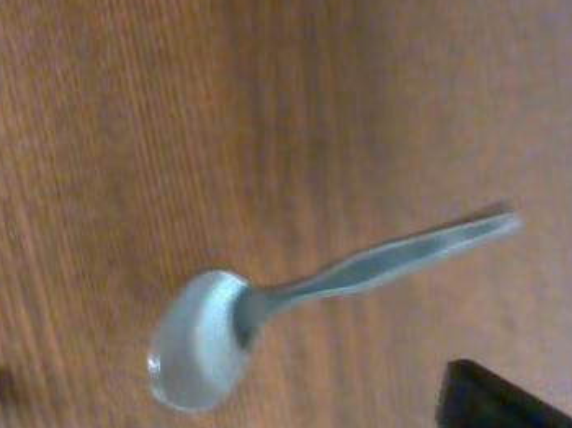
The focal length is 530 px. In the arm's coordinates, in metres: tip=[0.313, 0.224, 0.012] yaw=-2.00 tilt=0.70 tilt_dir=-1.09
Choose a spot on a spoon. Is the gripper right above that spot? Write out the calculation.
Spoon: pixel (221, 309)
Where the gripper would land: (154, 362)
Gap right in the picture: about 0.017 m
Gap up in the picture: about 0.011 m
Picture right, in the arm's axes = (cos(yaw), sin(yaw)) = (cos(-2.00), sin(-2.00)) = (-0.416, -0.909)
Picture up, in the arm's axes = (-sin(yaw), cos(yaw)) = (0.909, -0.416)
Move = gap right * picture right + gap up * picture up = 0.017 * (-0.416, -0.909) + 0.011 * (0.909, -0.416) = (0.003, -0.020) m
Goal = tip + move = (0.313, 0.224) + (0.003, -0.020) = (0.316, 0.204) m
Distance to move = sqrt(0.003^2 + (-0.020)^2) = 0.02022 m
Lined up (within 0.02 m)? 0.02022 >= 0.02, so no
